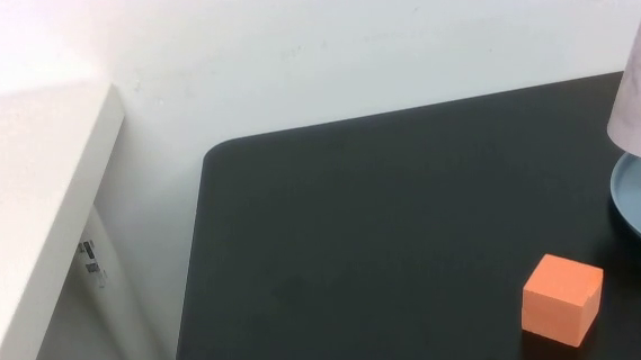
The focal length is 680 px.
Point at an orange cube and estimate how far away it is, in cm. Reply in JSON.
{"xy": [561, 298], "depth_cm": 43.4}
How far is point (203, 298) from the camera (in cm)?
54.4
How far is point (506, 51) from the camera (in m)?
0.71
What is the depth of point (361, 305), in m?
0.51
